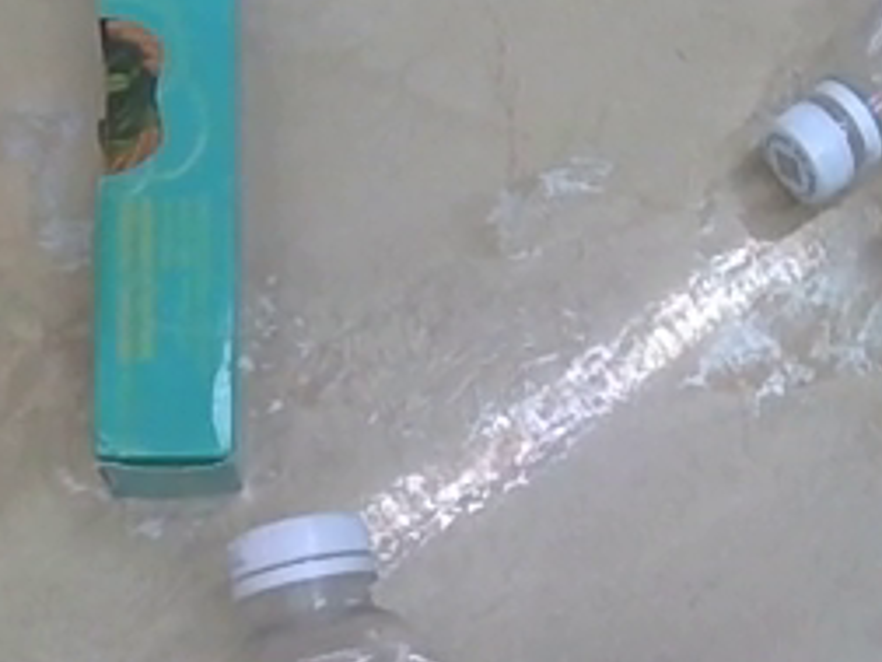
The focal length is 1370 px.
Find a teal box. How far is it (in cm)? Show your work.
Pixel: (169, 197)
Endpoints: (103, 171), (236, 171)
Apparent size = 236 - 103 = 133 px
Actual size ~ 3.8 cm
Depth = focal length * actual size / apparent size = 1370 * 3.8 / 133 = 39.1 cm
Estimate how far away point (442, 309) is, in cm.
43.7
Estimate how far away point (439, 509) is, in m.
0.427
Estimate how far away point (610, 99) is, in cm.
45.1
